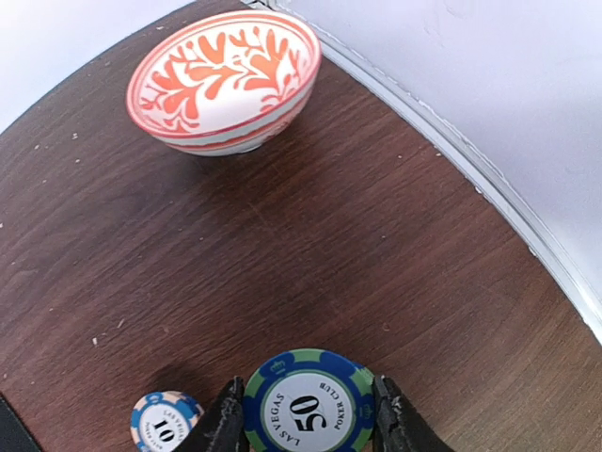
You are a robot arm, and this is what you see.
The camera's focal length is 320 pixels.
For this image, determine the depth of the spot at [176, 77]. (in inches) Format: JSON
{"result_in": 7.4}
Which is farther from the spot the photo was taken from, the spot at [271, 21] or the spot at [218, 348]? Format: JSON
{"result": "spot at [271, 21]"}
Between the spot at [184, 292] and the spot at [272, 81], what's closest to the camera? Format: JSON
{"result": "spot at [184, 292]"}
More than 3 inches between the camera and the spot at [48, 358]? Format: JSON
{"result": true}
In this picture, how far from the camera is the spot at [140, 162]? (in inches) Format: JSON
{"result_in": 8.2}
